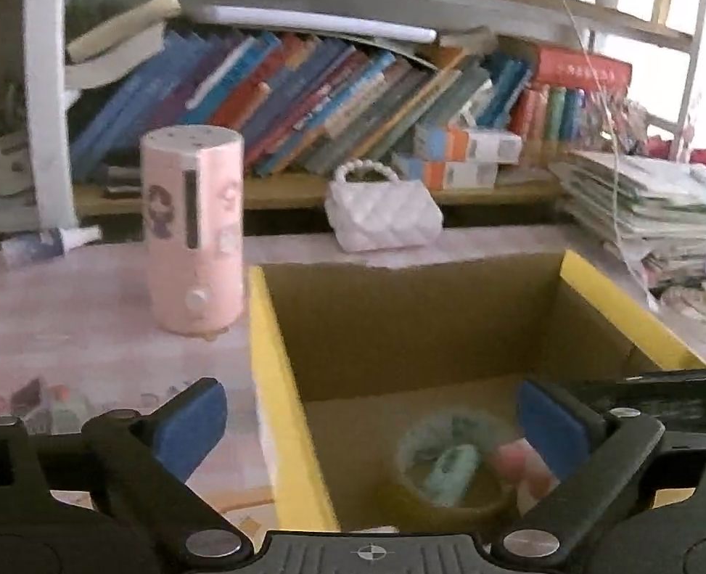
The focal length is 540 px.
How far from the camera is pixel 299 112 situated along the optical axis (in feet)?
2.140

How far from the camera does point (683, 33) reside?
66.9cm

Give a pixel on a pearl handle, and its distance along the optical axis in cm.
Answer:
(368,167), 67.8 cm

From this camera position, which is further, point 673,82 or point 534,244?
point 673,82

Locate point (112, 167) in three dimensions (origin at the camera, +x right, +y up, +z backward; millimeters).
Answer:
(-282, 136, -580)

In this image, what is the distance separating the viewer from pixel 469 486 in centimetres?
31.6

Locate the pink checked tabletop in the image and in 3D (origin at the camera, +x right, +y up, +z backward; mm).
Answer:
[31,305], at (-302, -22, -446)

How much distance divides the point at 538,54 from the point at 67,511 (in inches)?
33.10

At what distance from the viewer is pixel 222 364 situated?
414 mm

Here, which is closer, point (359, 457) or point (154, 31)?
point (359, 457)

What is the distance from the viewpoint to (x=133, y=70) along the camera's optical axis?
1.859 ft

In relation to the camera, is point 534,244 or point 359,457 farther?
point 534,244

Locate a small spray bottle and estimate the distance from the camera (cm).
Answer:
[49, 244], 50.7 cm

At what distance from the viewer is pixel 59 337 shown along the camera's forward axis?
0.414m

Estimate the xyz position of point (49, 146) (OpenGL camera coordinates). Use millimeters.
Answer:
(-323, 143, -497)

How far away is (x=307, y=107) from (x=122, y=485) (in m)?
0.631

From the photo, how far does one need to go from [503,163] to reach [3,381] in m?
0.691

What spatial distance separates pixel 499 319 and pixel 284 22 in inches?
16.17

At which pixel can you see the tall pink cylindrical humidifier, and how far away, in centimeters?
[192, 233], 39.3 centimeters

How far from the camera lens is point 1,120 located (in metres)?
0.620

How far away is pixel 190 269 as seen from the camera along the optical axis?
41.0 cm
